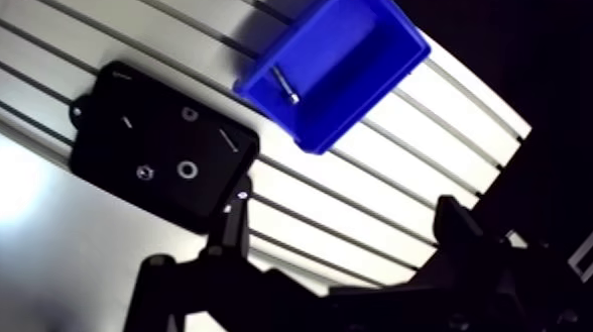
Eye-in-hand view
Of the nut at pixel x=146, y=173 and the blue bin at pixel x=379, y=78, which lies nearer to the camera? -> blue bin
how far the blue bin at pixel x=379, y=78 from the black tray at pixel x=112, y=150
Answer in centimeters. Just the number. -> 30.8
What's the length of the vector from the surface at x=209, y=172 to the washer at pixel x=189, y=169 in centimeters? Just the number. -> 2.4
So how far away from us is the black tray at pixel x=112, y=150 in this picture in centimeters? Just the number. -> 41.6
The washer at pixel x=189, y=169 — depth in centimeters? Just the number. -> 44.3
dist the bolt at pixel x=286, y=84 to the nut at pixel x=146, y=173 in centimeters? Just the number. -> 19.4
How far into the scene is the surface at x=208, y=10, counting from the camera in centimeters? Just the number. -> 37.0
